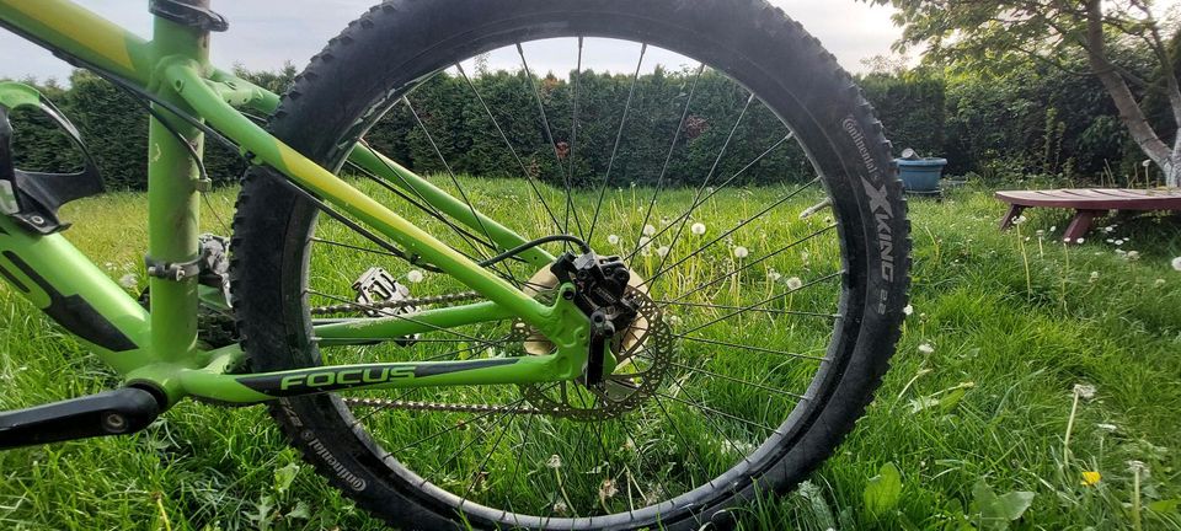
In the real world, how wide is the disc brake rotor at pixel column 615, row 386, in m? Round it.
0.16 metres or so.
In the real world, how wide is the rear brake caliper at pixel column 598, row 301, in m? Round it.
0.05 metres or so.
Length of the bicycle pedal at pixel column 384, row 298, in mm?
I make the bicycle pedal at pixel column 384, row 298 about 99 millimetres.
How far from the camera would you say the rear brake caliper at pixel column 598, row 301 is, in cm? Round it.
Somewhere near 65 centimetres.
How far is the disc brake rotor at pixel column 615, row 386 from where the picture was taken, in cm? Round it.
Maybe 71 centimetres.
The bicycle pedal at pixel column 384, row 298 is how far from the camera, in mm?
I'd estimate 797 millimetres.
